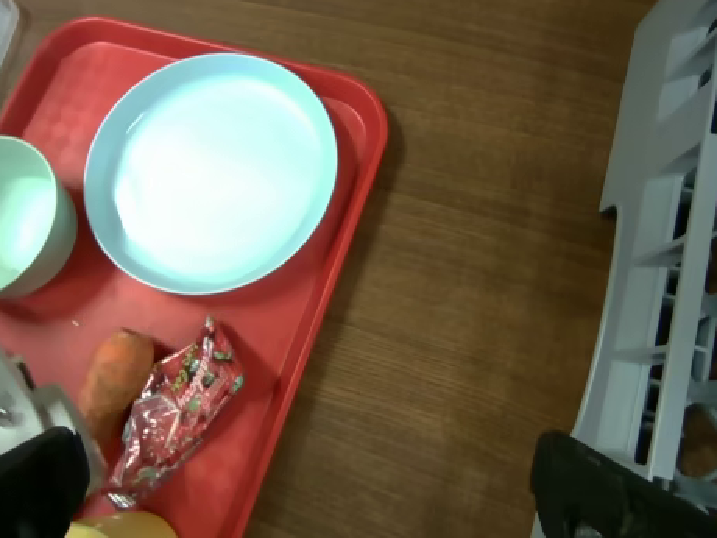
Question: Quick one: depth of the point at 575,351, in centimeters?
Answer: about 33.3 cm

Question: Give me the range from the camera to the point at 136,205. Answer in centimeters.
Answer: about 36.1 cm

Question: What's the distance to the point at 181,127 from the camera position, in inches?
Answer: about 14.8 in

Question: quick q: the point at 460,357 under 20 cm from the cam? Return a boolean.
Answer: false

